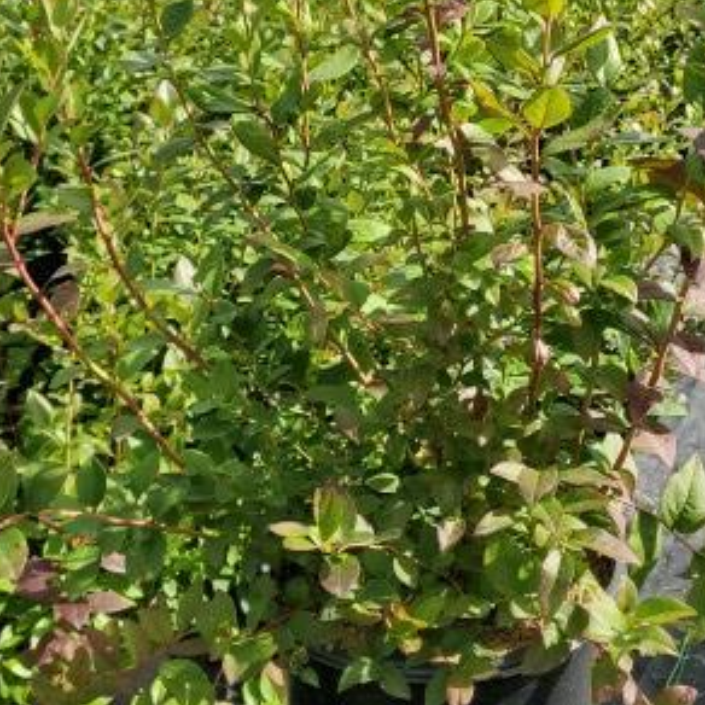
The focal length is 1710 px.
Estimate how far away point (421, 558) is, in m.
1.405
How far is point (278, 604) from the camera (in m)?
1.419
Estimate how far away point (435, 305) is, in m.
1.394
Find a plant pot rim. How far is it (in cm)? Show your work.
Position in the image: (433, 667)
Endpoints: (288, 669), (587, 643)
Size in the image = √((587 - 288)² + (669 - 643)²) = 300 px
True size ≈ 25.0 cm
Distance = focal length × true size / size in the image = 1710 × 25.0 / 300 = 142.5 cm
